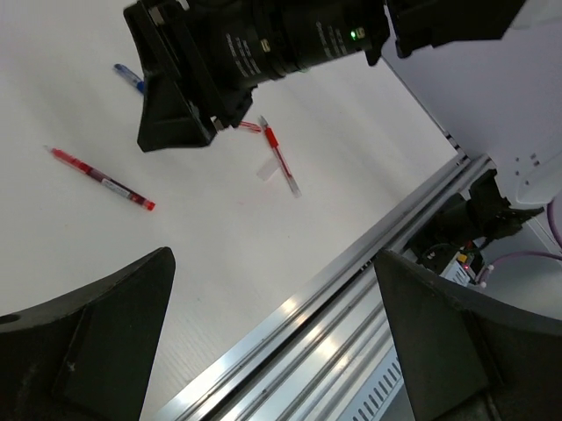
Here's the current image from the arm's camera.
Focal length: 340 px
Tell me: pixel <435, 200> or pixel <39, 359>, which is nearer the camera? Pixel <39, 359>.
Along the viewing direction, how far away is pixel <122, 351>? Approximately 9.8 centimetres.
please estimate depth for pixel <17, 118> Approximately 35.0 centimetres.
